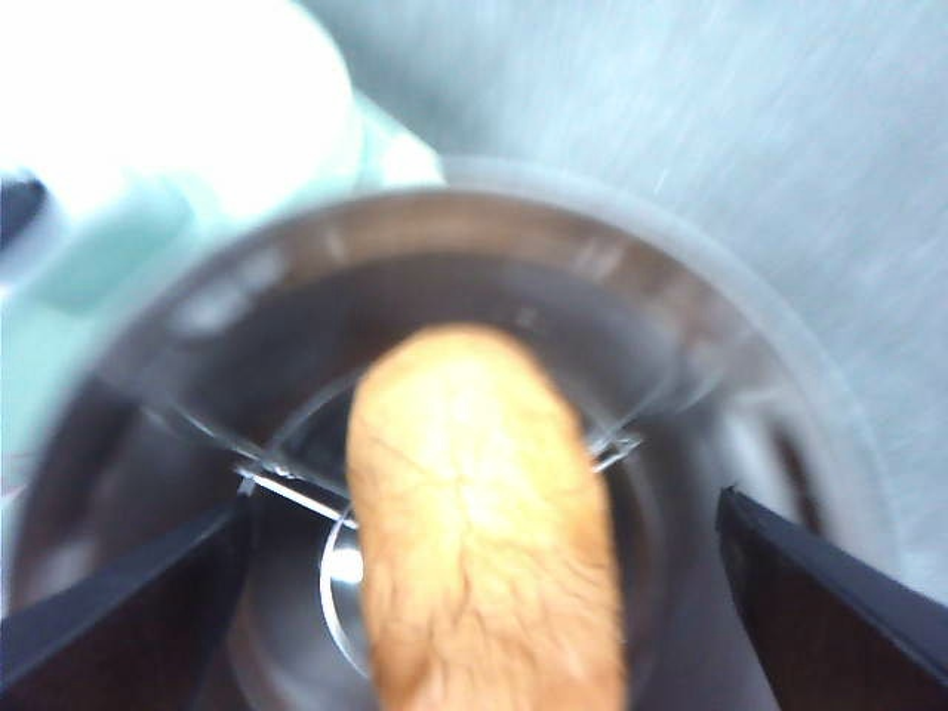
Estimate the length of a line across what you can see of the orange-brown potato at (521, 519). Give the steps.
Real span ≈ 5.0 cm
Endpoints: (358, 538), (610, 509)
Apparent span = √((610 - 358)² + (538 - 509)²) = 254 px
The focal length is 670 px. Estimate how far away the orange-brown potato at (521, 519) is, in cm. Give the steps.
Depth = focal length × real span / apparent span = 670 × 5.0 / 254 = 13.2 cm
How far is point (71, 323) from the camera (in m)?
0.16
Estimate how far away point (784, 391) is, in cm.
12.2
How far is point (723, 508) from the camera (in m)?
0.12
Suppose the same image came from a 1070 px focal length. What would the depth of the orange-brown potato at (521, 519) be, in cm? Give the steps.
Depth = focal length × real span / apparent span = 1070 × 5.0 / 254 = 21.1 cm
